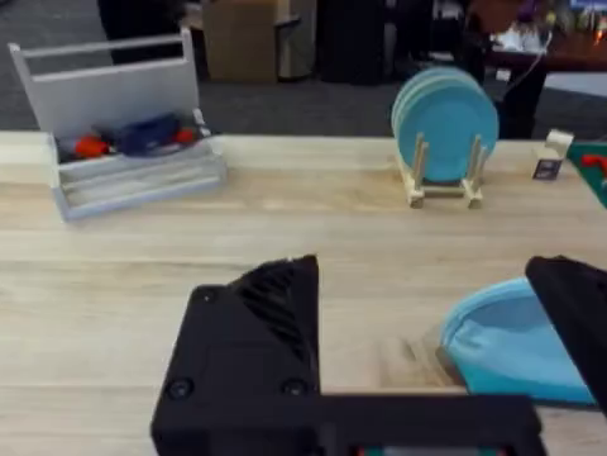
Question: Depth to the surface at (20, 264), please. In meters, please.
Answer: Roughly 0.455m

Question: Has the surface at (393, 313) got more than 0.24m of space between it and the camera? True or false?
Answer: True

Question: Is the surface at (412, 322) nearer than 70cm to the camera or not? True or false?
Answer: True

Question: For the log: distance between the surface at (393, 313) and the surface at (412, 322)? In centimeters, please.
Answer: Roughly 1.8cm

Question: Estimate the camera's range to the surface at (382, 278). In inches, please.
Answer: Roughly 17.3in

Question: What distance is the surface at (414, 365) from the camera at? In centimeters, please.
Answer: Roughly 36.3cm

